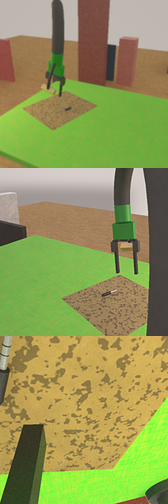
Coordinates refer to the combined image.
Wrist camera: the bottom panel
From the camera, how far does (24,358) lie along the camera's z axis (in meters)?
0.164

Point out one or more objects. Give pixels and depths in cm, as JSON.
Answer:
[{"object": "plug", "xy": [1, 375], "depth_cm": 15.5}]

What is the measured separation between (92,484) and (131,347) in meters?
0.258

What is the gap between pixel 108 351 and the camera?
0.181 metres

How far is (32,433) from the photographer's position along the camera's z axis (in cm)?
8.8

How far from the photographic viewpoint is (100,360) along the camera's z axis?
0.185 metres

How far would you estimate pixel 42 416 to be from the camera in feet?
0.707

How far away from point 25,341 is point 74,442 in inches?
5.66

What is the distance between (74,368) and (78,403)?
1.70 inches

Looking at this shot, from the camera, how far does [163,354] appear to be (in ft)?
0.656

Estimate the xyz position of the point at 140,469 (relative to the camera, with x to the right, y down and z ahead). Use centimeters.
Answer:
(10.3, 9.0, 37.5)

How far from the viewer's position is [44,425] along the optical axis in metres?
0.226

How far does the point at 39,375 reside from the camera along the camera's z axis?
17.9cm

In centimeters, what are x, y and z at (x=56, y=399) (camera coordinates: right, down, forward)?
(-2.8, -2.0, 20.4)
